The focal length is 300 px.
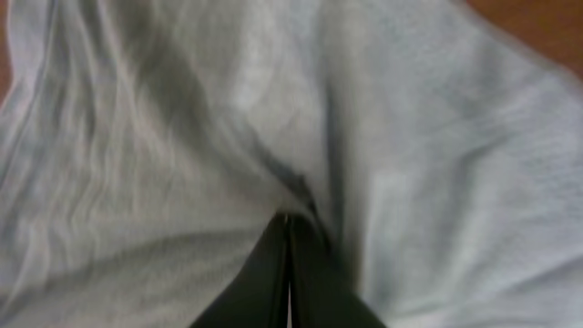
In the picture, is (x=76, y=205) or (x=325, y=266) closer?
(x=325, y=266)

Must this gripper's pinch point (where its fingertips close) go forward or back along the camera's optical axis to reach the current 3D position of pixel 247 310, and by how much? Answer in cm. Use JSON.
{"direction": "back", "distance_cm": 4.4}

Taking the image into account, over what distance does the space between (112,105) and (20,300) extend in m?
0.09

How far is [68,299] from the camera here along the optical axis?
0.12m

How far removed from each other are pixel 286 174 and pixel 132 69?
0.07 meters

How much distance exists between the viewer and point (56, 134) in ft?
0.38

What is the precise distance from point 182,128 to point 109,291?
70 millimetres

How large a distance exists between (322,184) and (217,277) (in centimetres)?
5.0

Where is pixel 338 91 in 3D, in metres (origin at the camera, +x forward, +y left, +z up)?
(0.100, -0.017, 0.024)

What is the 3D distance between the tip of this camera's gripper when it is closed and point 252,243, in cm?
1.6

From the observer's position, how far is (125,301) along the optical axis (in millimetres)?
113

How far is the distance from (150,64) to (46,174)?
62 millimetres

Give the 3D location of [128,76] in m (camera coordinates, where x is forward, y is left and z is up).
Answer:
(0.111, 0.061, 0.033)

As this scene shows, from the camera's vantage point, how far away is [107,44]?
0.365 ft

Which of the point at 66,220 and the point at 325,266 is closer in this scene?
the point at 325,266

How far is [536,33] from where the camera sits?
90 mm

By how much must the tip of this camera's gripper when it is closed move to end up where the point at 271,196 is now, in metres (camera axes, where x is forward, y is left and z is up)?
(0.008, 0.006, 0.023)

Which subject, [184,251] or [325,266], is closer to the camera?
[325,266]

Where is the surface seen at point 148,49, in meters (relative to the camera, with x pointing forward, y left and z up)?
(0.112, 0.054, 0.043)

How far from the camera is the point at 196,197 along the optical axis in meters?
0.11

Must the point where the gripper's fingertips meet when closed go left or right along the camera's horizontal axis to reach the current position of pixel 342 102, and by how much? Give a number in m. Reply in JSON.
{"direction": "right", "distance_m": 0.018}

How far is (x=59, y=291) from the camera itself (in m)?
0.12

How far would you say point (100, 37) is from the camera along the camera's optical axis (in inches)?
4.35

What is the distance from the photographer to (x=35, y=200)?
11.8cm
